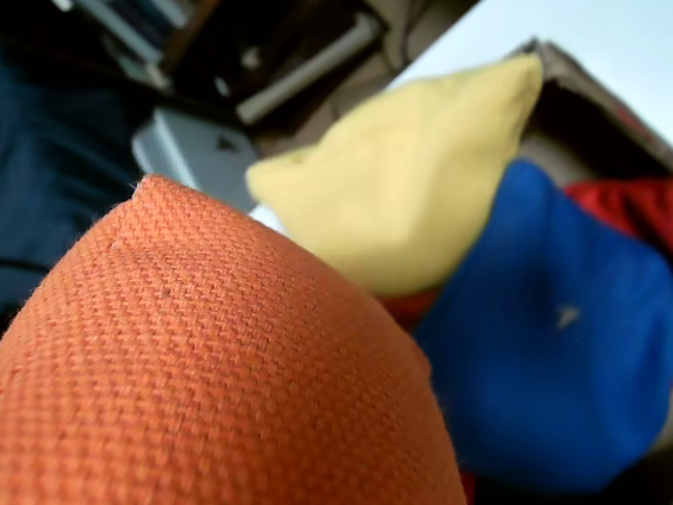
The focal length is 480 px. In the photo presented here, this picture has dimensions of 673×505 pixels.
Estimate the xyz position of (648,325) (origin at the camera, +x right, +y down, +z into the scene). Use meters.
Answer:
(0.097, 0.023, 0.157)

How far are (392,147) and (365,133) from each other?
1.4cm

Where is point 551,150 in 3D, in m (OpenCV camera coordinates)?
(0.098, -0.047, 0.226)

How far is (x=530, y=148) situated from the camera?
22.7 cm

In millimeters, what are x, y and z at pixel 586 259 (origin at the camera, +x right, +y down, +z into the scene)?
(80, 2, 160)

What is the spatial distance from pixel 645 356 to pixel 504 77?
0.10 meters

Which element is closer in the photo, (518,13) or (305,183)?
(305,183)

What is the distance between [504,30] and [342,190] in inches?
5.53

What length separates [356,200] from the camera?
6.85 inches

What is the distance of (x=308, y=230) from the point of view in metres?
0.18

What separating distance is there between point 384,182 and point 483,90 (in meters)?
0.04

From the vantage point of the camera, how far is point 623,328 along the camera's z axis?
15.8 cm

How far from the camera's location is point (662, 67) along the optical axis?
216 mm

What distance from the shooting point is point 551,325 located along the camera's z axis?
0.505 ft

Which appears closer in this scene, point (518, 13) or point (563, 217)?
point (563, 217)

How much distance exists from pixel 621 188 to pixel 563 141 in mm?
56

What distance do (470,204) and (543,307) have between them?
39 mm

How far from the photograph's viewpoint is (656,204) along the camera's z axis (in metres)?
0.16

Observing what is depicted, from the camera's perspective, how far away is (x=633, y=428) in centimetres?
16.2

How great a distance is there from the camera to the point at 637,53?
219 millimetres
